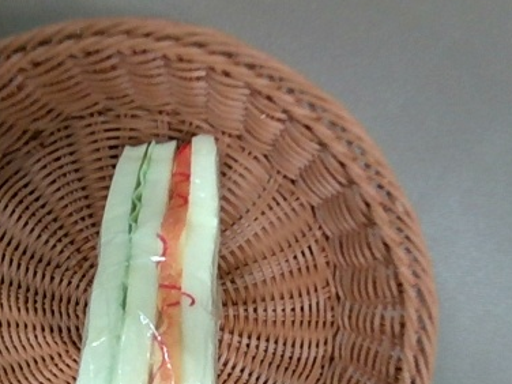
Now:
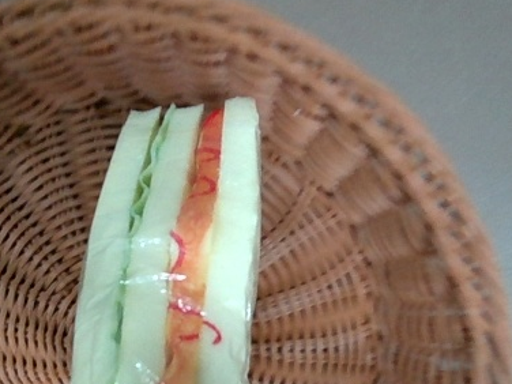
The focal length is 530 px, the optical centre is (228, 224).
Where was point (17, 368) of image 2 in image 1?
[36, 334]
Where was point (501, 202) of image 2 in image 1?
[433, 184]
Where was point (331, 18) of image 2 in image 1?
[291, 37]
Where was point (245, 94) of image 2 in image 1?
[222, 102]
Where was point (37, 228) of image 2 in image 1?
[51, 215]
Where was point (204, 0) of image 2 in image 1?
[188, 30]
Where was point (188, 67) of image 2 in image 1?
[175, 81]
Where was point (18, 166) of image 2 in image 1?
[34, 164]
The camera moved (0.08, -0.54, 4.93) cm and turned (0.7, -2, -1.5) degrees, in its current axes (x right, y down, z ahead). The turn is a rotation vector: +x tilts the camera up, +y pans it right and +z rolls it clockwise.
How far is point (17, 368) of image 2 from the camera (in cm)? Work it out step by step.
Same point in image 1: (36, 334)
Lens distortion: small
With the camera's turn undone = (36, 334) rotated by (-0.7, 2, 1.5) degrees = (53, 335)
Parallax in x = 53 − 17 = 36 px
Pixels from centre = 53 − 228 = -175 px
Depth = (focal length × move right − pixels from centre × move ahead) ÷ parallax = (530 × 0.08 − (-175) × 4.93) ÷ 36 = (42.4 − (-862.75)) ÷ 36 = 905.15 ÷ 36 = 25.1 cm
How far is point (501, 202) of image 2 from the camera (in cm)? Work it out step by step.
Same point in image 1: (433, 184)
Lens distortion: small
With the camera's turn undone = (433, 184) rotated by (-0.7, 2, 1.5) degrees = (455, 196)
Parallax in x = 455 − 501 = -46 px
Pixels from centre = 455 − 228 = 227 px
Depth = (focal length × move right − pixels from centre × move ahead) ÷ parallax = (530 × 0.08 − 227 × 4.93) ÷ (-46) = (42.4 − 1119.11) ÷ (-46) = -1076.71 ÷ (-46) = 23.4 cm
